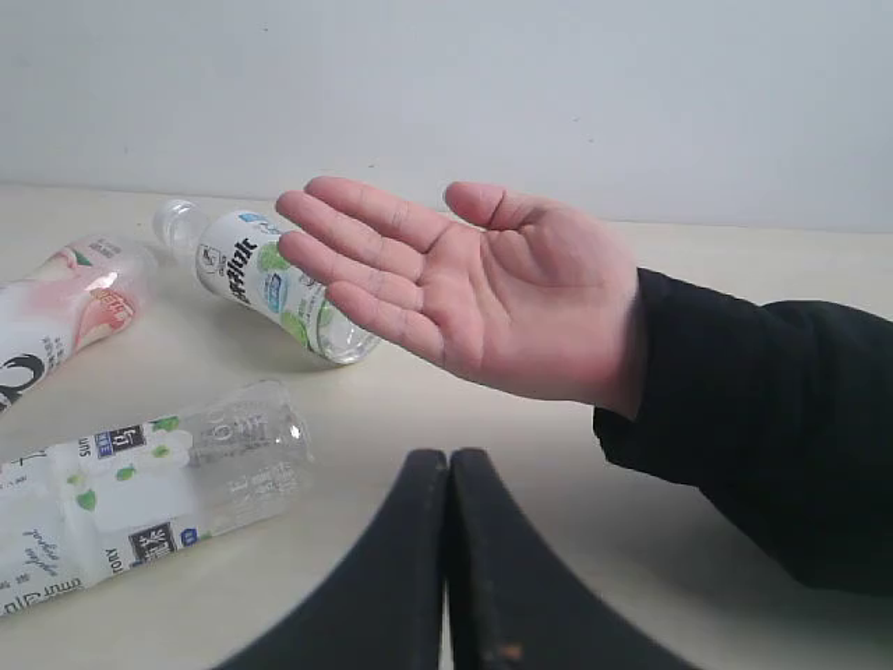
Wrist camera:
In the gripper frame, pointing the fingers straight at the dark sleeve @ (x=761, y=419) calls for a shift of 11.0 cm right and 4.7 cm down.
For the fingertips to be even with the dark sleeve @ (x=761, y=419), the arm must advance 11.0 cm.
